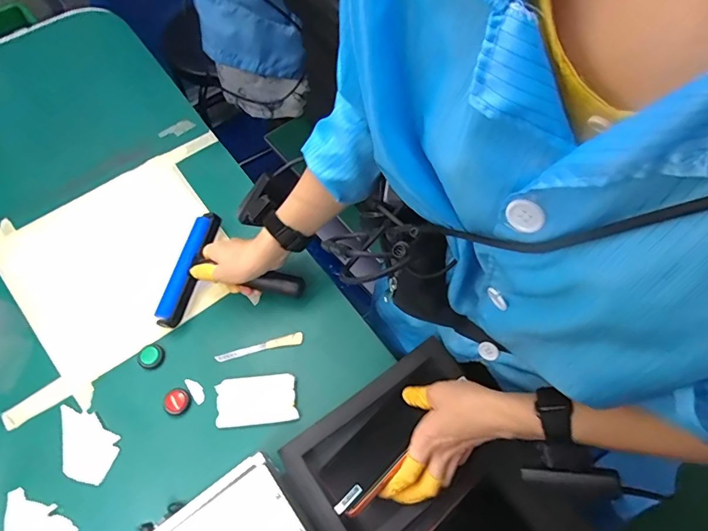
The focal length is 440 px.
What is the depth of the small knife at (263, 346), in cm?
57.3
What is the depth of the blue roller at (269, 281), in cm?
57.5
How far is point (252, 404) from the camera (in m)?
0.538
